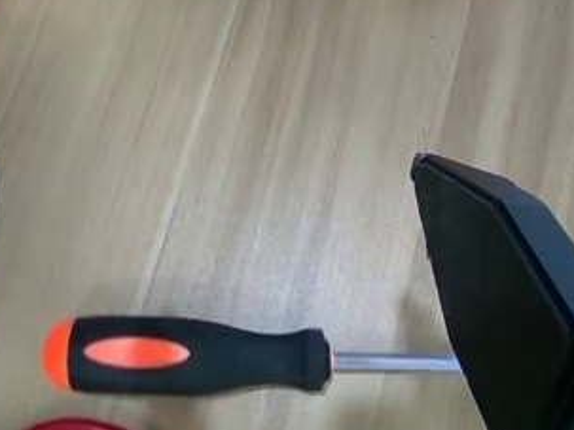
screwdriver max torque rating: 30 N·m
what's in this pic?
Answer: A screwdriver with a black and orange handle lies on a wood-look surface, with a black angular part covering its tip on the right and the edge of something red at the bottom left.
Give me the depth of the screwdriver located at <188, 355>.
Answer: The depth of the screwdriver located at <188, 355> is 23.5 cm.
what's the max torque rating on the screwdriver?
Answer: The screwdriver's max torque rating is 30 N·m.
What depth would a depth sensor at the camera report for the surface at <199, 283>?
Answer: The surface at <199, 283> appears at a camera distance of 24.9 cm.
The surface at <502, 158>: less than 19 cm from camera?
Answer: no
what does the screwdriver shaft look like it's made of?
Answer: It looks like metal.
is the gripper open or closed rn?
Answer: Can't tell from this view.
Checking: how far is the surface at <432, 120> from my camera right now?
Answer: The estimated depth of the surface at <432, 120> from the camera is 25.4 cm.
